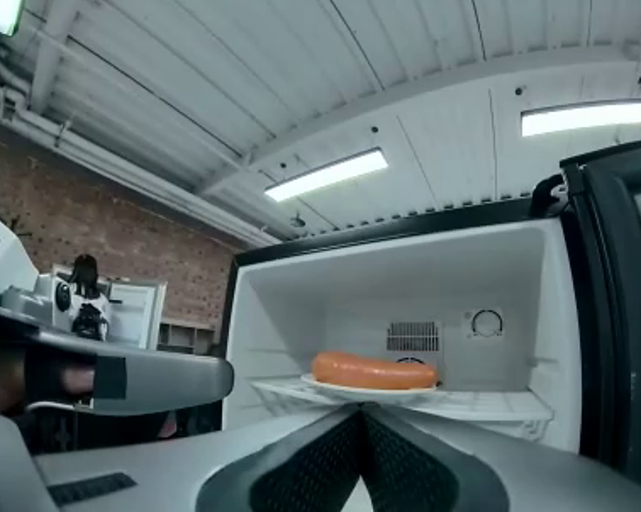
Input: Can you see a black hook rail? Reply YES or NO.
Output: NO
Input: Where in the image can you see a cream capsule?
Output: Can't see any cream capsule
